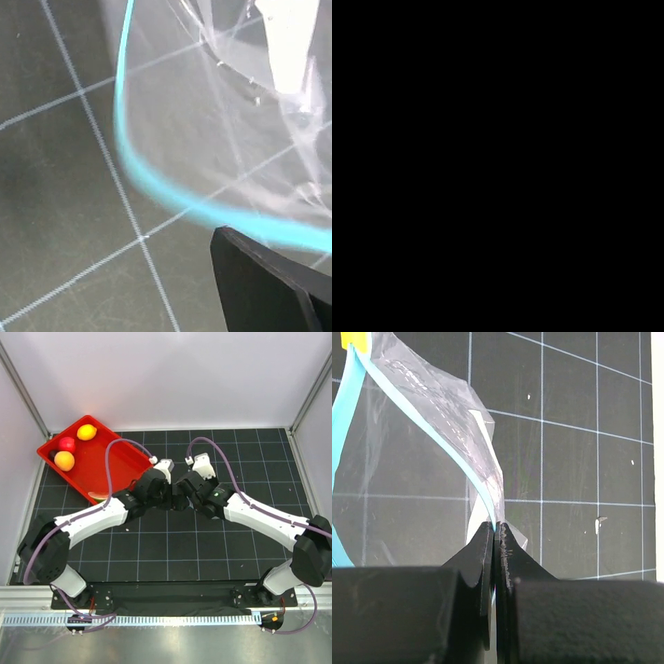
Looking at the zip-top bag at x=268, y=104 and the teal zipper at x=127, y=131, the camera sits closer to the teal zipper.
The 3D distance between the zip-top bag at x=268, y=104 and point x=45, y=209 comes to 8.0 inches.
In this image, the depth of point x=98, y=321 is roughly 10.9 inches.
